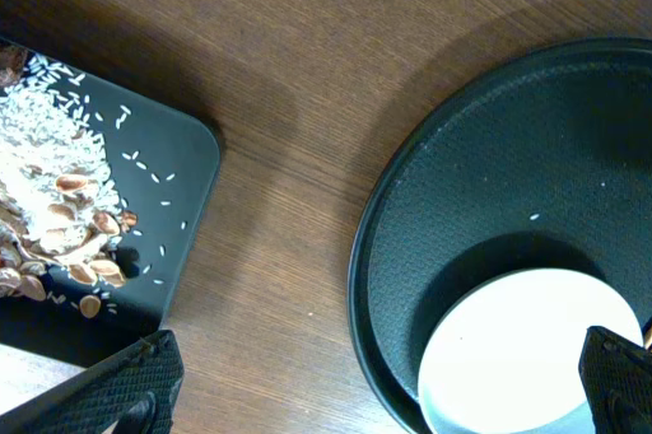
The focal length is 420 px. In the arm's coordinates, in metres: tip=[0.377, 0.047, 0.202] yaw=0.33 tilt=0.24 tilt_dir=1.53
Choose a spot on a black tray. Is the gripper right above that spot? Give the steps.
Black tray: at (610, 135)
Going straight down, the gripper lands at: (357, 184)
Gap right in the picture ≈ 0.189 m
Gap up in the picture ≈ 0.038 m
Picture right, in the arm's axes = (cos(yaw), sin(yaw)) = (cos(0.33), sin(0.33)) = (0.946, 0.324)
Picture up, in the arm's axes = (-sin(yaw), cos(yaw)) = (-0.324, 0.946)
Move = gap right × picture right + gap up × picture up = 0.189 × (0.946, 0.324) + 0.038 × (-0.324, 0.946) = (0.166, 0.097) m
New position = tip + move = (0.377, 0.047) + (0.166, 0.097) = (0.543, 0.144) m
Length of the move = √(0.166² + 0.097²) = 0.192 m
Lined up (within 0.02 m)? 0.192 ≥ 0.02, so no
